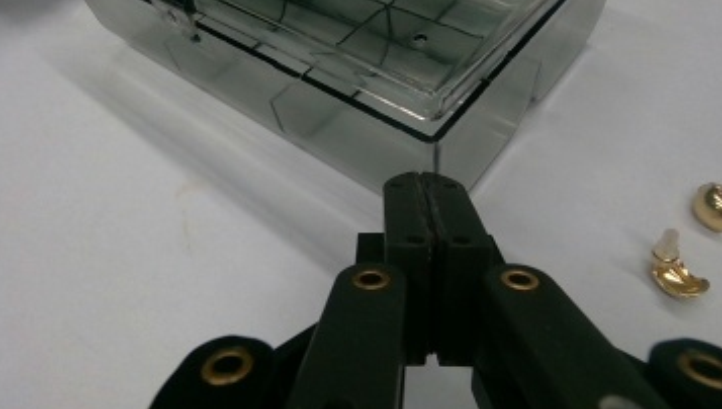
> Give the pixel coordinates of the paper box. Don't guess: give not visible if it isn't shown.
not visible
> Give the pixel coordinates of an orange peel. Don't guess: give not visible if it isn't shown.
not visible
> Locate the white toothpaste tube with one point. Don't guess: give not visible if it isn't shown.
not visible
